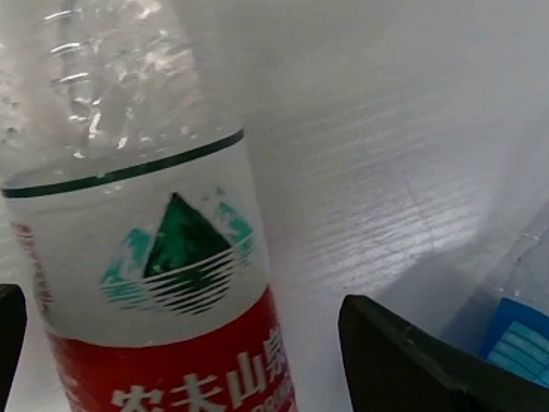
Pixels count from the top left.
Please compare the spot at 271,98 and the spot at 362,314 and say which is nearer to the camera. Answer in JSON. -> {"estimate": "spot at 362,314"}
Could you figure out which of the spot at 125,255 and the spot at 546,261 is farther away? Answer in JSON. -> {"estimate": "spot at 546,261"}
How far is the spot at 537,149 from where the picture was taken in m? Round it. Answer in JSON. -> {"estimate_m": 0.21}
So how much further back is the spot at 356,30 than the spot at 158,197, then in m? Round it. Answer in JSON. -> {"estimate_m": 0.06}
